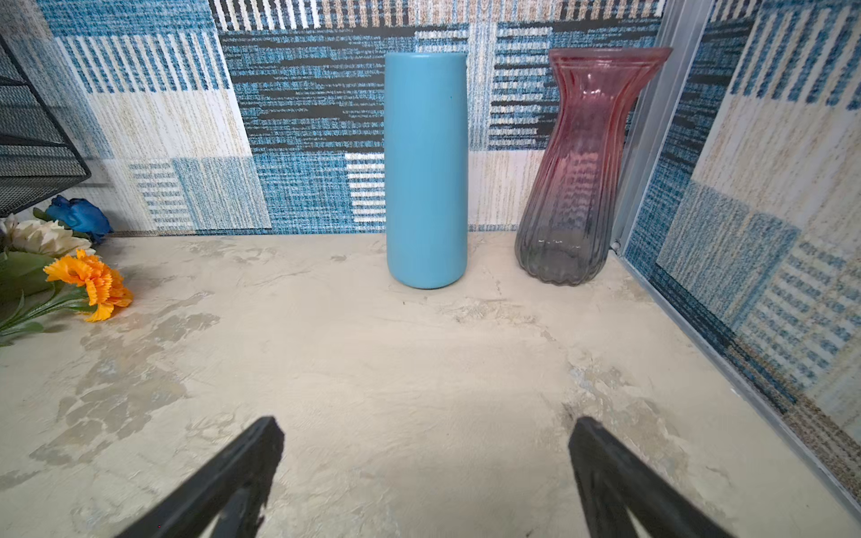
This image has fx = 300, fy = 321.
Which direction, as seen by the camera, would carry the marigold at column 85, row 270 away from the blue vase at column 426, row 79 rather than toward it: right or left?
left
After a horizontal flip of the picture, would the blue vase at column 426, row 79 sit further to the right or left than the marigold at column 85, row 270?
left
